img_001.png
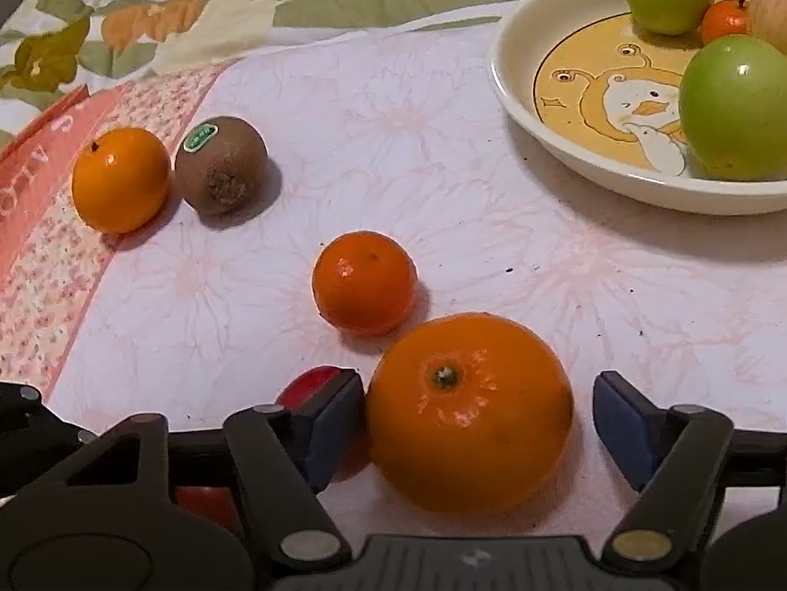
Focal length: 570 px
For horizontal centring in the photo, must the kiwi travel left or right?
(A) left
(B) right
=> B
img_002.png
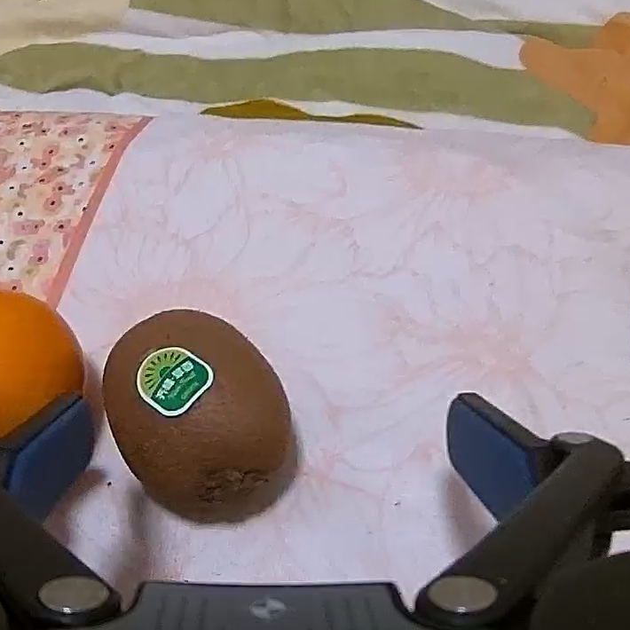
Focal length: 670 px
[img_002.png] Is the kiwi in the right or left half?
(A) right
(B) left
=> B
